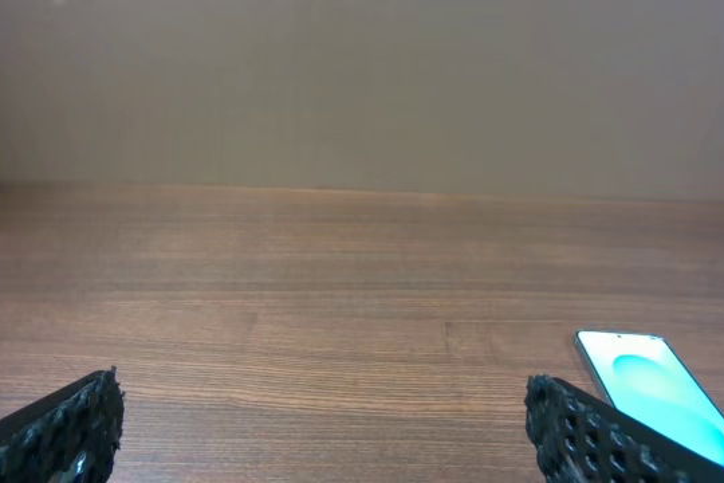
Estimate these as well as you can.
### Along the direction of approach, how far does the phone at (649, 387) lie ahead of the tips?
That'd be 16.4 cm.

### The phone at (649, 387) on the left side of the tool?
no

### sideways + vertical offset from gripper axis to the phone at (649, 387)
Move the gripper 23.0 cm right and 15.9 cm down.

